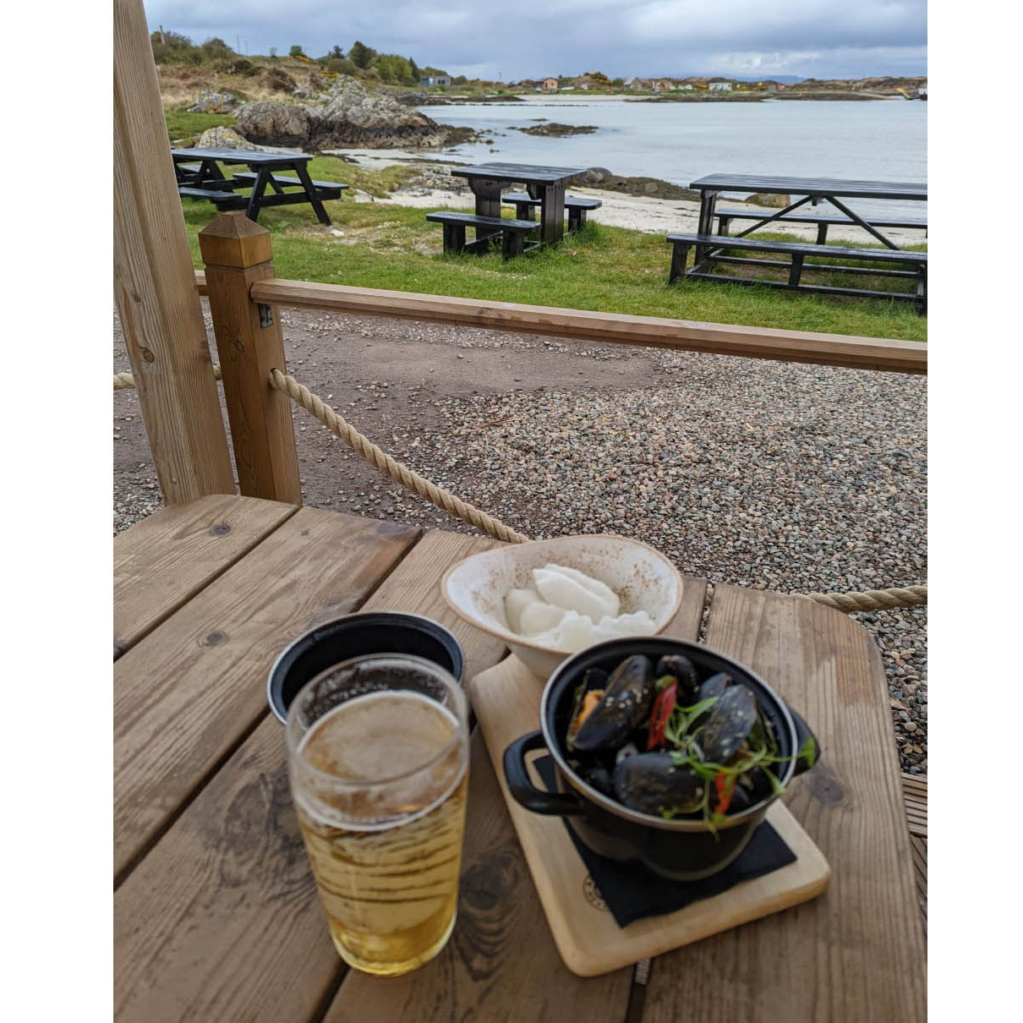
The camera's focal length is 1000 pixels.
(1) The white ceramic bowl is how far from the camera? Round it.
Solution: 80 cm
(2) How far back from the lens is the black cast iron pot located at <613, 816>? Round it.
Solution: 56 cm
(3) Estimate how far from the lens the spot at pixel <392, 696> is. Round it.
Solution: 60 cm
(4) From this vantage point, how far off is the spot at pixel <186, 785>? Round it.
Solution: 70 cm
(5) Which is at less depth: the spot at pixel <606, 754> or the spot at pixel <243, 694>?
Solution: The spot at pixel <606, 754>
